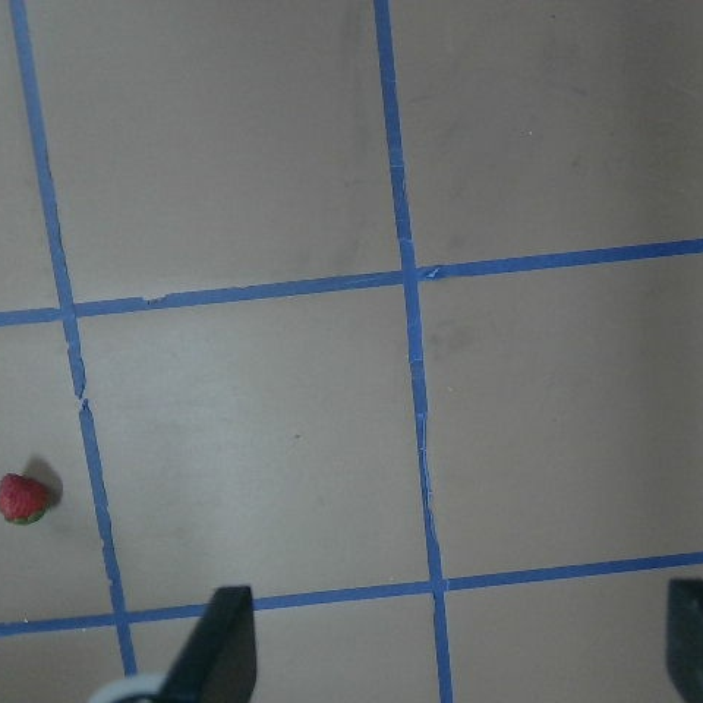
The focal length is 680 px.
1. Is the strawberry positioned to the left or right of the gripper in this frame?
It's left for the strawberry.
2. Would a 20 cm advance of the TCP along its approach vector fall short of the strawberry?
Yep
